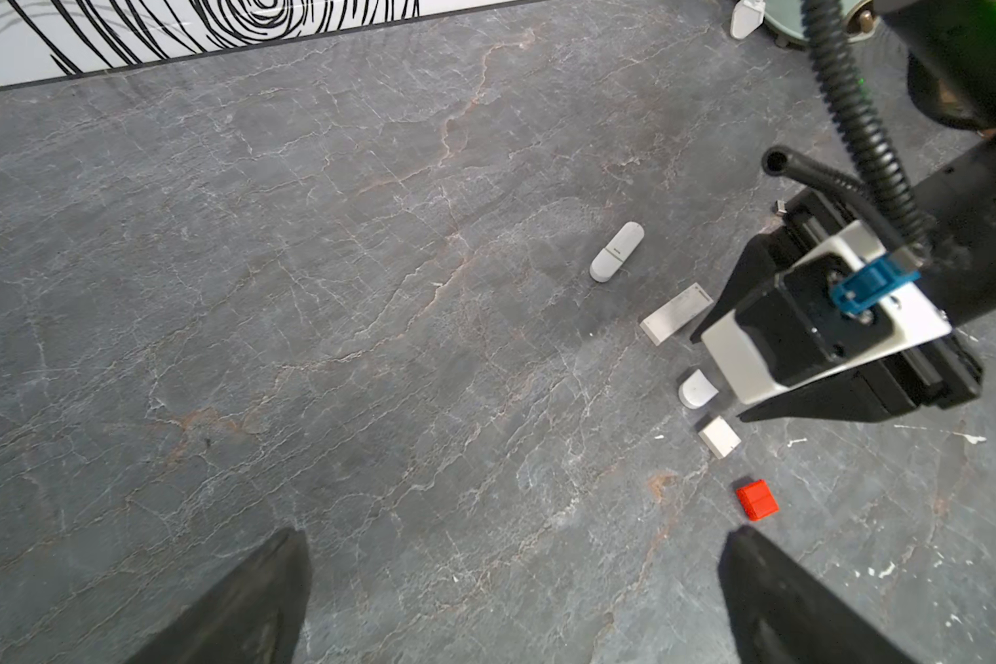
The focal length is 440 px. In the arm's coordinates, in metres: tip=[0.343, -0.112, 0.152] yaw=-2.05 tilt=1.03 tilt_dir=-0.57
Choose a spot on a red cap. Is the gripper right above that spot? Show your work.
Red cap: at (757, 500)
Going straight down, the gripper lands at: (469, 570)
Offset right in the image ≈ 0.161 m
Offset up in the image ≈ 0.032 m
Image right, in the arm's axes = (cos(yaw), sin(yaw)) = (cos(-2.05), sin(-2.05)) = (-0.461, -0.887)
Image up, in the arm's axes = (-sin(yaw), cos(yaw)) = (0.887, -0.461)
Move = offset right × image right + offset up × image up = 0.161 × (-0.461, -0.887) + 0.032 × (0.887, -0.461) = (-0.046, -0.158) m
Goal = tip + move = (0.343, -0.112) + (-0.046, -0.158) = (0.297, -0.270) m
Length of the move = √((-0.046)² + (-0.158)²) = 0.165 m
Lined up (within 0.02 m)? 0.165 ≥ 0.02, so no
